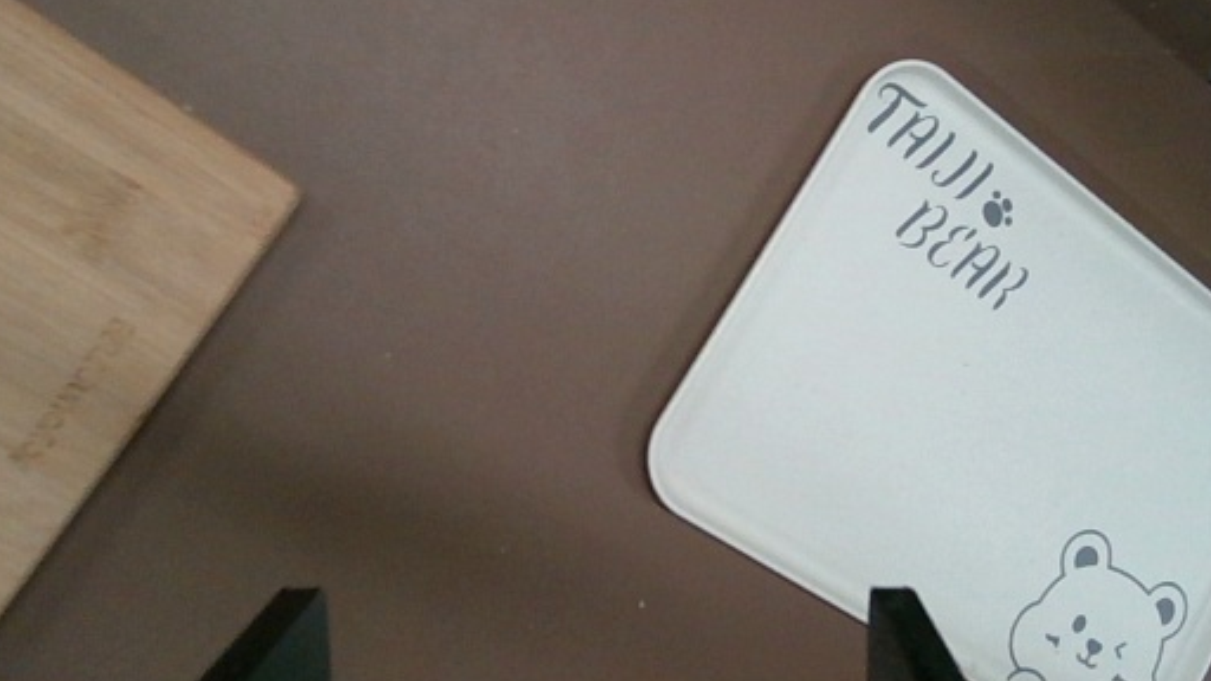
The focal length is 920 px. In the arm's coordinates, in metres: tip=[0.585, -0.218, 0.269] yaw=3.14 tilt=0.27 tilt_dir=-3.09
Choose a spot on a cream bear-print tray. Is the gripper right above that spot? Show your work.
Cream bear-print tray: at (963, 393)
Where the gripper would land: (481, 354)
Error right in the image ≈ 0.258 m
Error up in the image ≈ -0.040 m
Image right, in the arm's axes = (cos(yaw), sin(yaw)) = (cos(3.14), sin(3.14)) = (-1.000, 0.002)
Image up, in the arm's axes = (-sin(yaw), cos(yaw)) = (-0.002, -1.000)
Move = error right · image right + error up · image up = 0.258 · (-1.000, 0.002) + (-0.040) · (-0.002, -1.000) = (-0.258, 0.041) m
New position = tip + move = (0.585, -0.218) + (-0.258, 0.041) = (0.327, -0.177) m
Distance to move = √((-0.258)² + 0.041²) = 0.261 m
Lined up (within 0.02 m)? 0.261 ≥ 0.02, so no
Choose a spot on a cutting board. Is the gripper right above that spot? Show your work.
Cutting board: at (79, 228)
Where the gripper would land: (481, 354)
Error right in the image ≈ -0.160 m
Error up in the image ≈ 0.065 m
Image right, in the arm's axes = (cos(yaw), sin(yaw)) = (cos(3.14), sin(3.14)) = (-1.000, 0.002)
Image up, in the arm's axes = (-sin(yaw), cos(yaw)) = (-0.002, -1.000)
Move = error right · image right + error up · image up = -0.160 · (-1.000, 0.002) + 0.065 · (-0.002, -1.000) = (0.160, -0.065) m
New position = tip + move = (0.585, -0.218) + (0.160, -0.065) = (0.745, -0.283) m
Distance to move = √(0.160² + (-0.065)²) = 0.173 m
Lined up (within 0.02 m)? 0.173 ≥ 0.02, so no
